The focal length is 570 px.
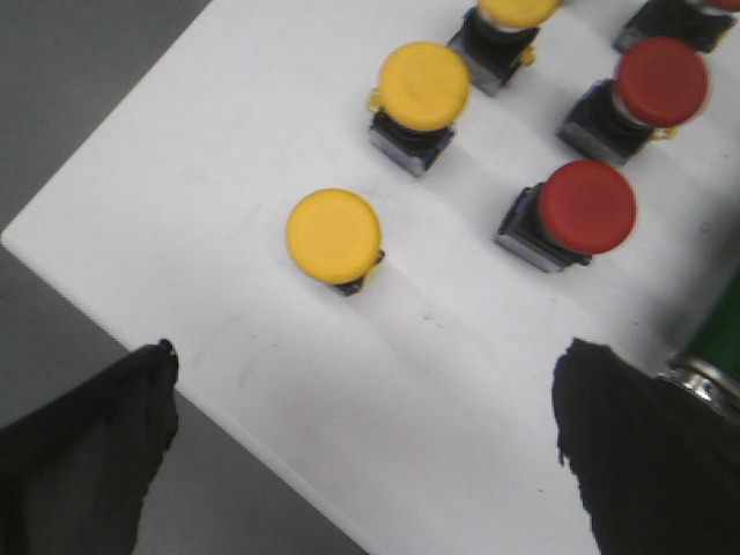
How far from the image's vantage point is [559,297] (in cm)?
29.4

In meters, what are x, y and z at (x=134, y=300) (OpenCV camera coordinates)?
(-0.120, 0.024, 0.290)

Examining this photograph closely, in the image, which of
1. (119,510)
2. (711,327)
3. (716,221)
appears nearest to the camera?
(119,510)

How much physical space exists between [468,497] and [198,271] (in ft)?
0.58

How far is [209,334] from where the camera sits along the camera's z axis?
288 mm

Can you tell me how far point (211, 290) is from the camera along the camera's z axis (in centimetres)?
29.1

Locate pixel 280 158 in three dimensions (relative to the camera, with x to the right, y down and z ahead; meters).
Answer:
(-0.048, -0.050, 0.303)

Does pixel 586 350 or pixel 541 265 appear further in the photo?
pixel 541 265

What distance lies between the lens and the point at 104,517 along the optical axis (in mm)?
79

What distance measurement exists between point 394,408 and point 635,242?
0.15 m

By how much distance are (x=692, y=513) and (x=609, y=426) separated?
0.02 meters

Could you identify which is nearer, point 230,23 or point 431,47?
point 431,47

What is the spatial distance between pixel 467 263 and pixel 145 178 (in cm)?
17.5

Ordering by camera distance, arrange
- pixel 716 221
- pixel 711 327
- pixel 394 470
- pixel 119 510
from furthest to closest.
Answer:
1. pixel 716 221
2. pixel 394 470
3. pixel 711 327
4. pixel 119 510

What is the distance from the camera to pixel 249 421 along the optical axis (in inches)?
11.09

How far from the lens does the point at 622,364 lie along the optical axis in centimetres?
9.1

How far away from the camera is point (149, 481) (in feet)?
0.31

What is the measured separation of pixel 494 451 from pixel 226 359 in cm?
14.1

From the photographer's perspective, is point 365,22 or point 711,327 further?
point 365,22

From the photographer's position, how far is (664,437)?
0.251 feet

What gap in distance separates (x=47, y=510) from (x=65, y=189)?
270 millimetres

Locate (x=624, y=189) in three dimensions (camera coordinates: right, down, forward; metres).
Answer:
(0.101, -0.025, 0.227)

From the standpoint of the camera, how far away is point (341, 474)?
0.913ft
